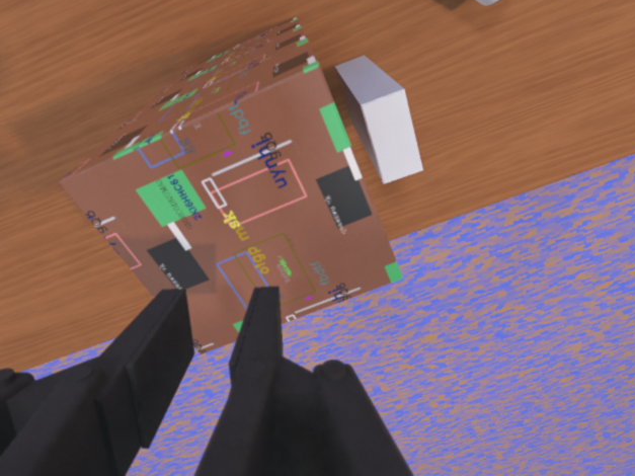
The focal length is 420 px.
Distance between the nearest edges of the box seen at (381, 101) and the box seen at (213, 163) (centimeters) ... 1.1 cm
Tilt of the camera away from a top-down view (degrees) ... 31 deg
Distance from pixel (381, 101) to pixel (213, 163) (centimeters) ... 12.3 cm
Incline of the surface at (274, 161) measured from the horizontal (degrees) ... 0 deg
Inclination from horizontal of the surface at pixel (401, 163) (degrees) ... 0 deg
